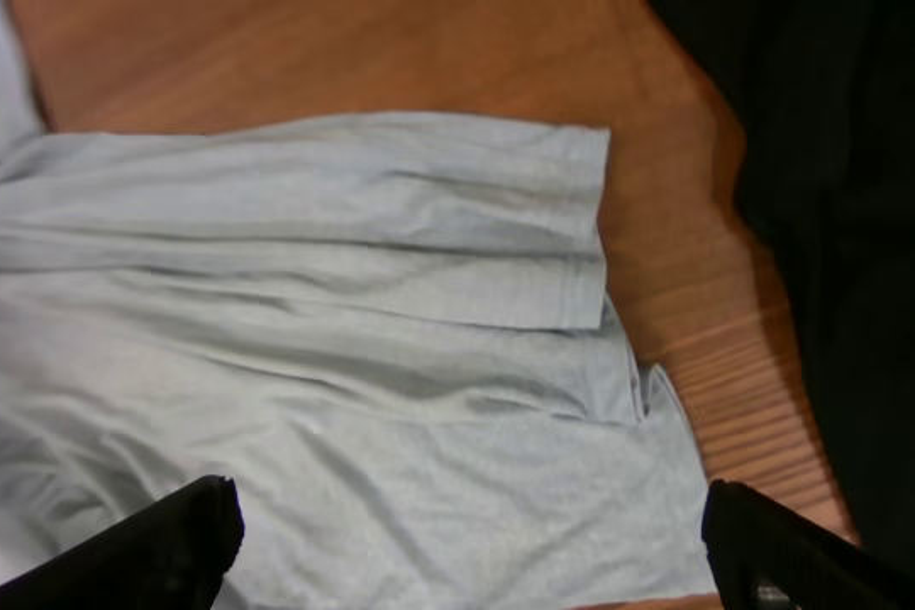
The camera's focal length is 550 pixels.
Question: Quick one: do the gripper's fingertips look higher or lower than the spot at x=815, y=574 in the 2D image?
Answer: higher

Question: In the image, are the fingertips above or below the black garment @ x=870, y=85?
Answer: below

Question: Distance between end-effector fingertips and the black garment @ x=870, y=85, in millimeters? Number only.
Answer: 304

